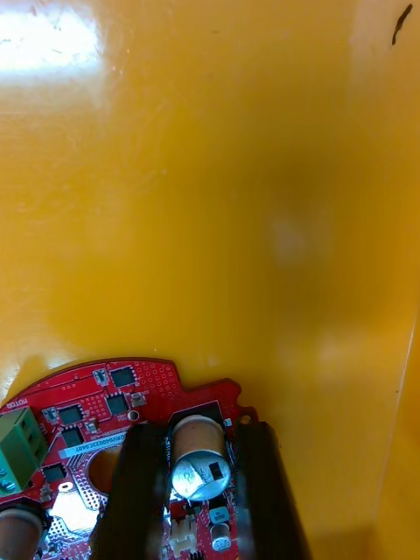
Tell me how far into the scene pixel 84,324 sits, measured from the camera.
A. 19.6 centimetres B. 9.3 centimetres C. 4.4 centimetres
B
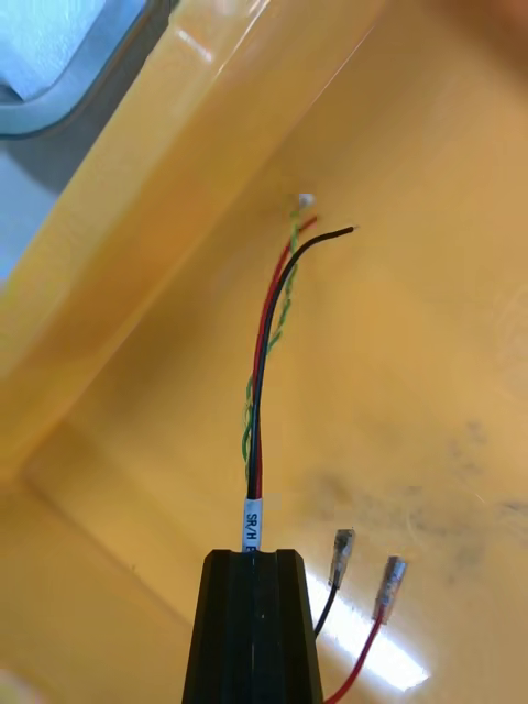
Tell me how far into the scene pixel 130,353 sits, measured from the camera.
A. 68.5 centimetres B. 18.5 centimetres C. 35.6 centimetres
B
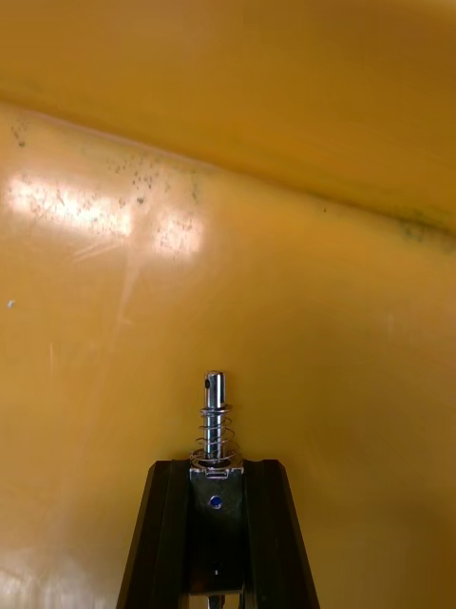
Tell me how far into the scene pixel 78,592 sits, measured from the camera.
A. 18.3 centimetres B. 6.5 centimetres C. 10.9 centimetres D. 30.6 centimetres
C
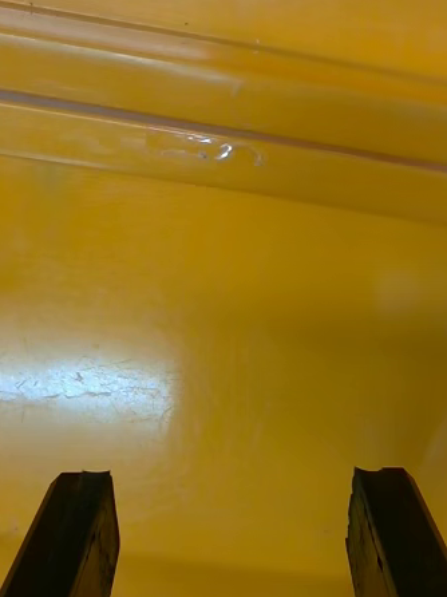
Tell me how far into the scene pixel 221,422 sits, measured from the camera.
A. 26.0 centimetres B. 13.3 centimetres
A
